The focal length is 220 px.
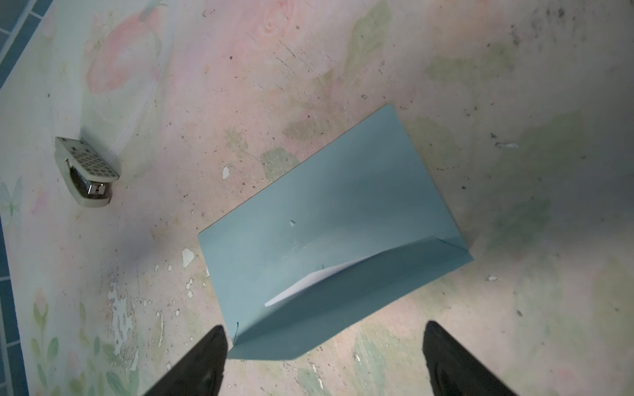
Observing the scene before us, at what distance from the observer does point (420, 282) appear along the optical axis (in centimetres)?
15.8

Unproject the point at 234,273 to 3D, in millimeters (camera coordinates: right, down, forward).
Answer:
(-87, 61, 220)

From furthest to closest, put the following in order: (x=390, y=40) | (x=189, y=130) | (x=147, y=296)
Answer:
(x=147, y=296) → (x=189, y=130) → (x=390, y=40)

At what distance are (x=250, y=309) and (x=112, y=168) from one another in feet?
0.88

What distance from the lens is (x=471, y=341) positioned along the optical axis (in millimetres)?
147

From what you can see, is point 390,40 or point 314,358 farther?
point 314,358

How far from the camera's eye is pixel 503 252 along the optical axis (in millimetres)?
141

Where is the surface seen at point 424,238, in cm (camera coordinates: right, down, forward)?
(7.2, 2.0, 15.7)

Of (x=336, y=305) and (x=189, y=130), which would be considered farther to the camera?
(x=189, y=130)

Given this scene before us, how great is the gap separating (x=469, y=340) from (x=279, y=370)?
157 millimetres

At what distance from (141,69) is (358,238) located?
32.5cm

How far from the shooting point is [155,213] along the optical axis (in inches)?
10.45

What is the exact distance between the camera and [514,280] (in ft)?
0.46

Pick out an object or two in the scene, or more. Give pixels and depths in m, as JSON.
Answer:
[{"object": "cream stapler", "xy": [88, 172], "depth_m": 0.269}, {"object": "envelope", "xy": [329, 212], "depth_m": 0.183}]

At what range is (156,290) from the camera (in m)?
0.27

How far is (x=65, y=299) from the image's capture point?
34.9 centimetres

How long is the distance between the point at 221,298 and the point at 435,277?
199 mm

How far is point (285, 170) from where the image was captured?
199mm
